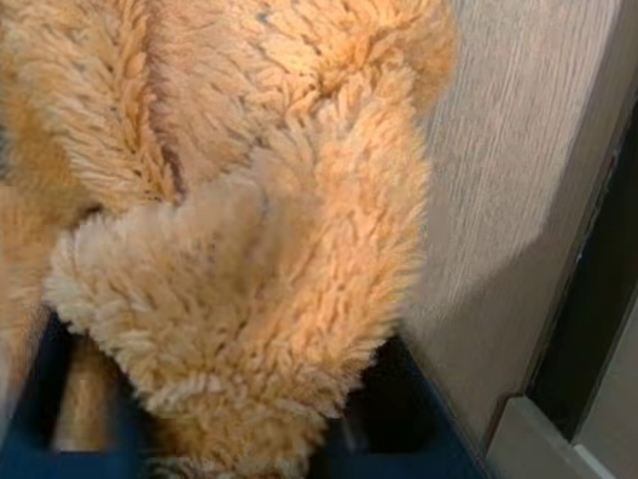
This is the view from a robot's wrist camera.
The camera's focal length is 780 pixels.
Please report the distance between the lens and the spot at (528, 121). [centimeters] Its depth is about 51.4 cm.
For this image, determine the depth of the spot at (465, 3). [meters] It's 0.467 m away.
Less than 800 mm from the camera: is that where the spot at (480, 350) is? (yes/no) yes
